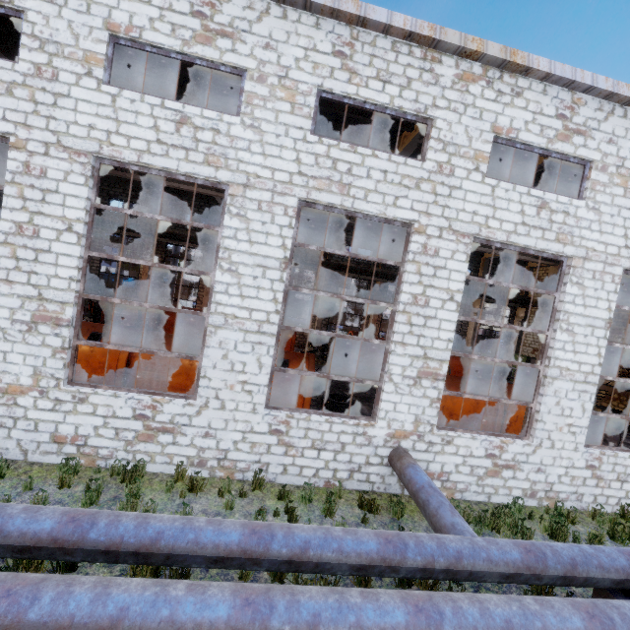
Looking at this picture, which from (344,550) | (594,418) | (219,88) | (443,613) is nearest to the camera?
(443,613)

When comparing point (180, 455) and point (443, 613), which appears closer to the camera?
point (443, 613)

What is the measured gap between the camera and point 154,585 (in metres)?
3.48

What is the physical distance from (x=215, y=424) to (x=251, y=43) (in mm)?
8724

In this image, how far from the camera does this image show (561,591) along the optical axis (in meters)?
6.01

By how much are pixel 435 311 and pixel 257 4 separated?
8106mm

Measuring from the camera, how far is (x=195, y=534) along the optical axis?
14.2ft

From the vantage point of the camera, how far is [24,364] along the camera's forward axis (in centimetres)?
692

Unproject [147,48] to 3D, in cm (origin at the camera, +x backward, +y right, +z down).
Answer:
(-683, -364, -578)

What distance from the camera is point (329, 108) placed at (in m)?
10.2

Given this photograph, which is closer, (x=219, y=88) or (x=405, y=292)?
(x=405, y=292)

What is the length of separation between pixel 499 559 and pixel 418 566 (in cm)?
136

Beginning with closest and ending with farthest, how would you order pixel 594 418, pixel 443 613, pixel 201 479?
1. pixel 443 613
2. pixel 201 479
3. pixel 594 418

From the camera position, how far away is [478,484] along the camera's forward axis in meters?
8.55

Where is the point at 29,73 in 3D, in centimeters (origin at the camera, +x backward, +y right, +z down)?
(-651, -591, -500)

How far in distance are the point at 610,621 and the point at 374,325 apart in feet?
72.8

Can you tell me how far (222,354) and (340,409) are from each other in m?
6.23

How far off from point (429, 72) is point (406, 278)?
4917 mm

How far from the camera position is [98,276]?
940 inches

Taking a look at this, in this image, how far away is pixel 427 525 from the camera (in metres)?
7.25

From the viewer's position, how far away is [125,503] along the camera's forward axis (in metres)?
6.00

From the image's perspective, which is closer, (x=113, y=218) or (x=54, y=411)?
(x=54, y=411)

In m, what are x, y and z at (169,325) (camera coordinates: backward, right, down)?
(-20.42, -9.41, 0.67)
